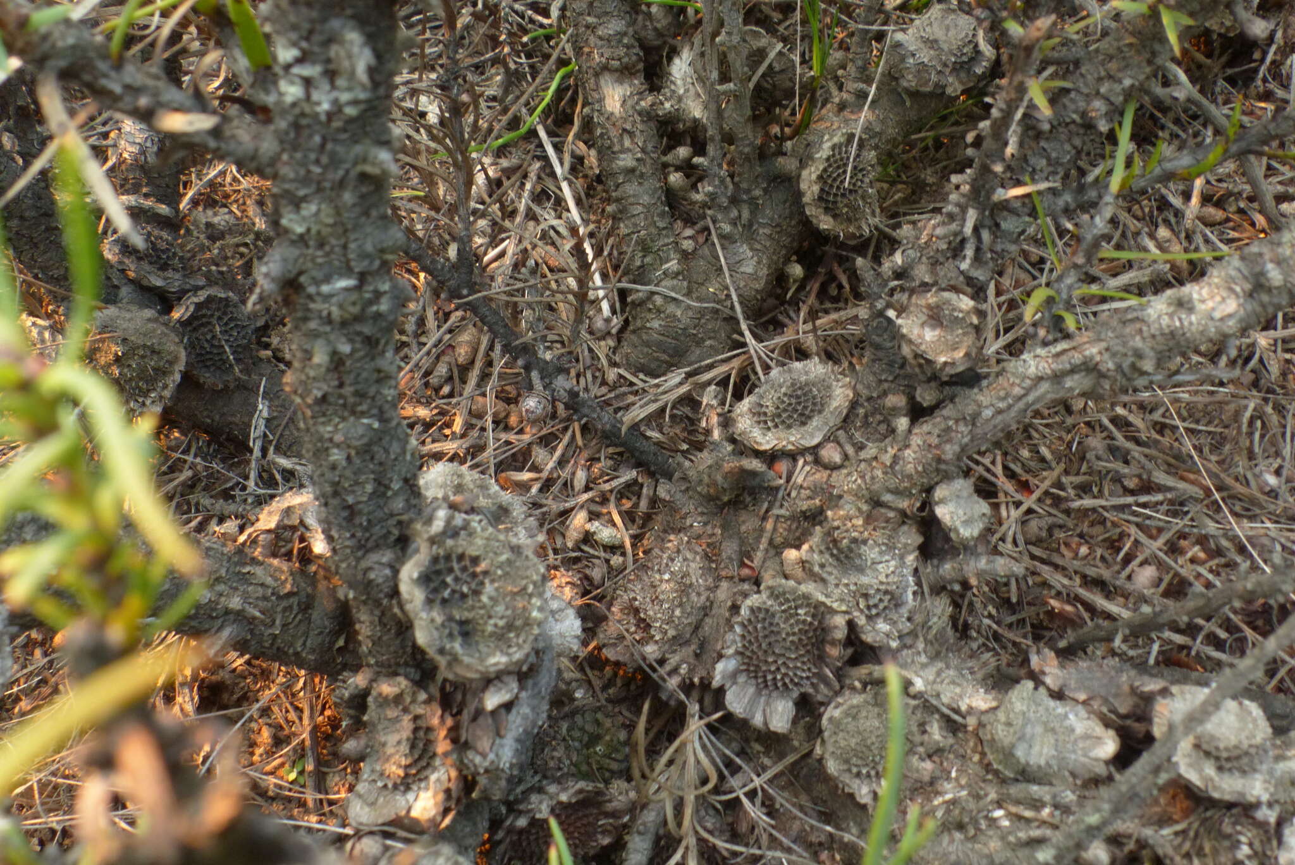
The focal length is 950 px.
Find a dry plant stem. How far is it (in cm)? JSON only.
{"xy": [546, 369], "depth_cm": 19.0}
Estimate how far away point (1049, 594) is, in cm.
17.3
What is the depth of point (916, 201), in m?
0.21
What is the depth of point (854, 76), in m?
0.19
